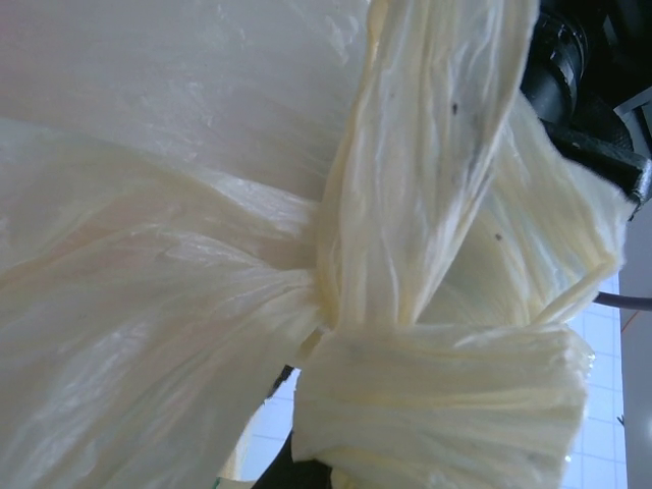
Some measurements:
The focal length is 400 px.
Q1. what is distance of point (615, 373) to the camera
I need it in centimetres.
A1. 70.8 cm

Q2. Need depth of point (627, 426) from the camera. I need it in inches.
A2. 26.8 in

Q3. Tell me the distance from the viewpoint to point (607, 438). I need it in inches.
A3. 26.3 in

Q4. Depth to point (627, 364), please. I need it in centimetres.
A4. 70.8 cm

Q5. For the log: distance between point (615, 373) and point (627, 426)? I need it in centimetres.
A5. 8.7 cm

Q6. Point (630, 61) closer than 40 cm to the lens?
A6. Yes

